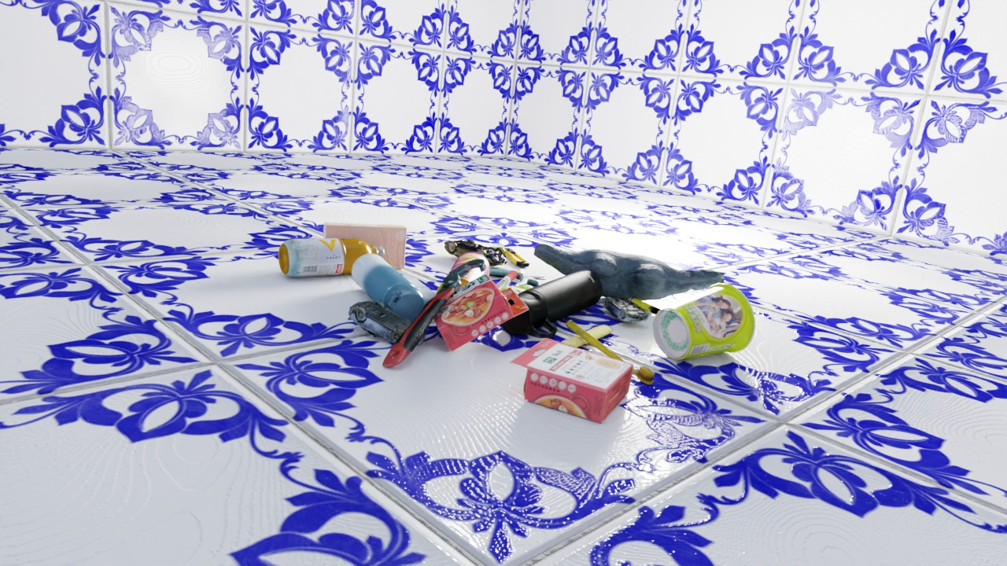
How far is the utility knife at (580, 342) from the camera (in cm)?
110.3
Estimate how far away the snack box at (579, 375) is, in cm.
90.8
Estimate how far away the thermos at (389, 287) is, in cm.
116.7
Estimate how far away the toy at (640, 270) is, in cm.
135.3
